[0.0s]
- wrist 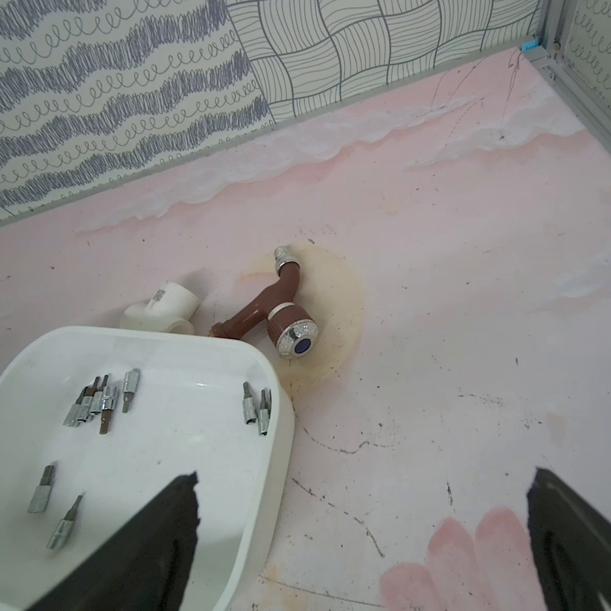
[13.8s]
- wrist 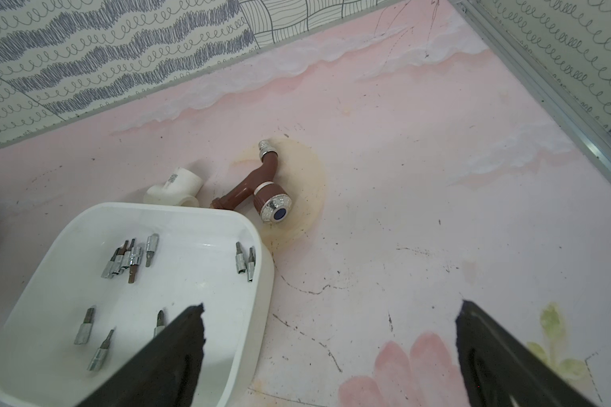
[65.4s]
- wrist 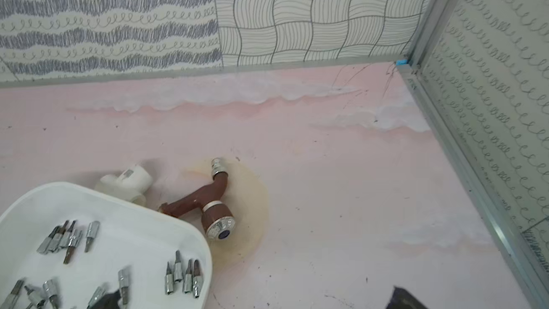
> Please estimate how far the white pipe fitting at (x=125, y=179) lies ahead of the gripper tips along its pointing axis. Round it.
About 10in.
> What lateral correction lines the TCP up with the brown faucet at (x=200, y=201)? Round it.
3in to the left.
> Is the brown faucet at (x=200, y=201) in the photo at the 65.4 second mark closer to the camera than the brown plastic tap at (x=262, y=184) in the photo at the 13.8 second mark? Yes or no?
No.
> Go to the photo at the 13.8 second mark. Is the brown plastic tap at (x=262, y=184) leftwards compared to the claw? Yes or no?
Yes.
